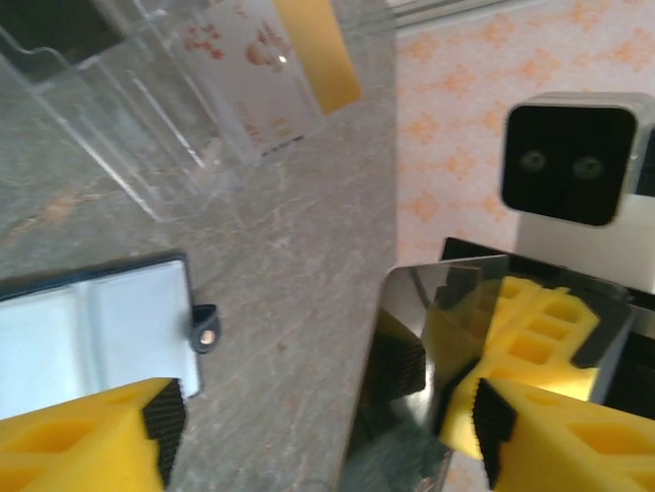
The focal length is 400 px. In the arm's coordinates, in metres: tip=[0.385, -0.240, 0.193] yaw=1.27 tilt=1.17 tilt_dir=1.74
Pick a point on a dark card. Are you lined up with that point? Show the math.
Dark card: pixel (409, 396)
Where the gripper would land if it went straight down: (327, 396)
Error right in the image ≈ 0.005 m
Error up in the image ≈ 0.001 m
Image right, in the arm's axes = (cos(yaw), sin(yaw)) = (cos(1.27), sin(1.27)) = (0.296, 0.955)
Image up, in the arm's axes = (-sin(yaw), cos(yaw)) = (-0.955, 0.296)
Move = error right · image right + error up · image up = 0.005 · (0.296, 0.955) + 0.001 · (-0.955, 0.296) = (0.001, 0.005) m
Goal = tip + move = (0.385, -0.240) + (0.001, 0.005) = (0.386, -0.235) m
Distance to move = √(0.001² + 0.005²) = 0.005 m
Lined up (within 0.02 m)? 0.005 < 0.02, so yes
